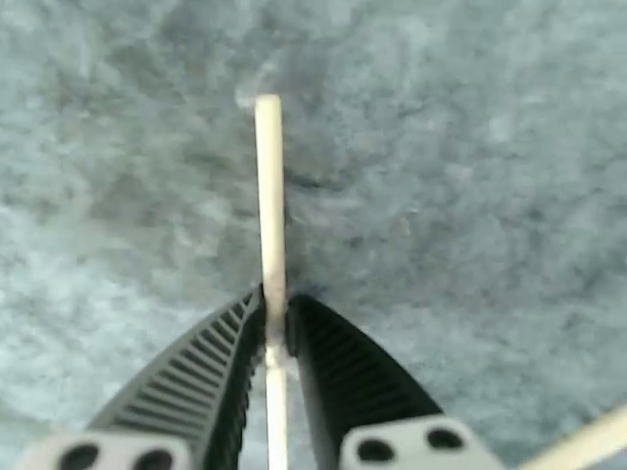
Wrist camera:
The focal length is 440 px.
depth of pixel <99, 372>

137 millimetres

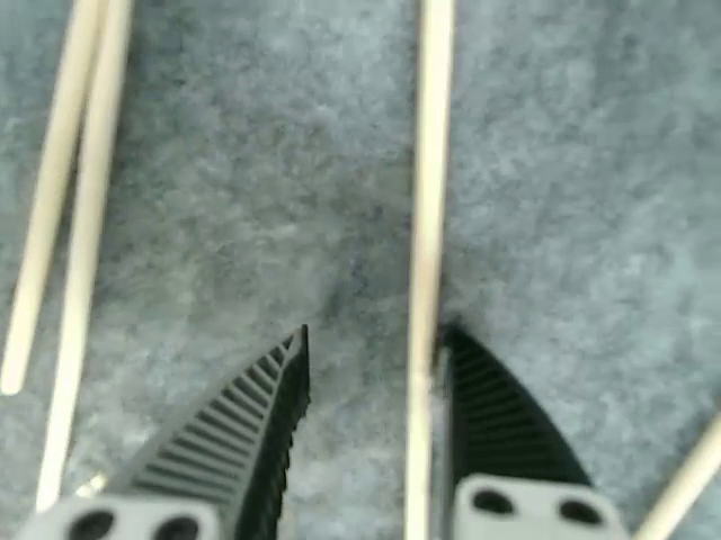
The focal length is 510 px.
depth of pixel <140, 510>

72 millimetres

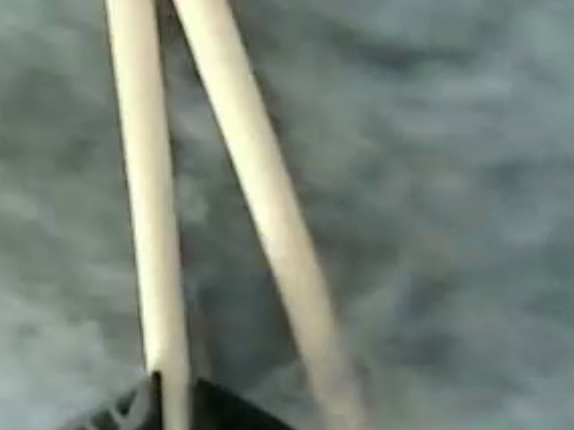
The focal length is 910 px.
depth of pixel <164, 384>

128 millimetres

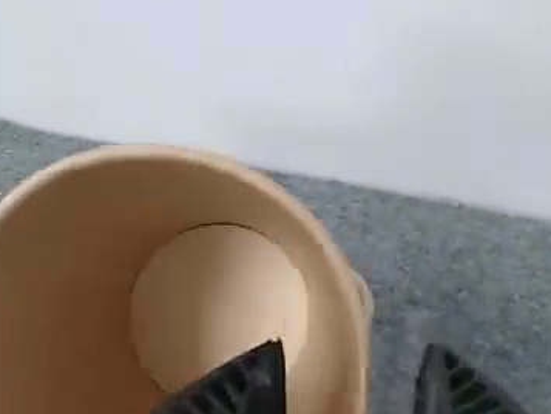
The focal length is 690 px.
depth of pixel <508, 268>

389 millimetres

